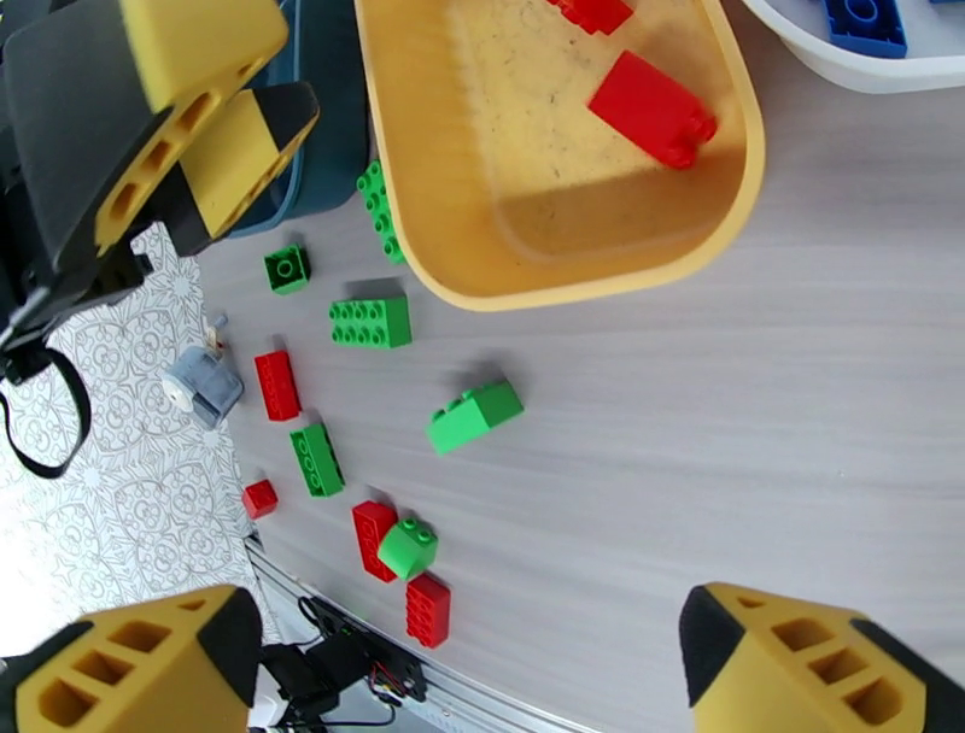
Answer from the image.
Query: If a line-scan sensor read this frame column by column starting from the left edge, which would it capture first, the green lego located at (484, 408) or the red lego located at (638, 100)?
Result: the green lego
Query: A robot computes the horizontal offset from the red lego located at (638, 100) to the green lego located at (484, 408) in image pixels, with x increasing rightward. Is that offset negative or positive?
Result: negative
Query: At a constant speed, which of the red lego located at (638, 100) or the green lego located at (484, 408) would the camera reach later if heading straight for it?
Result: the green lego
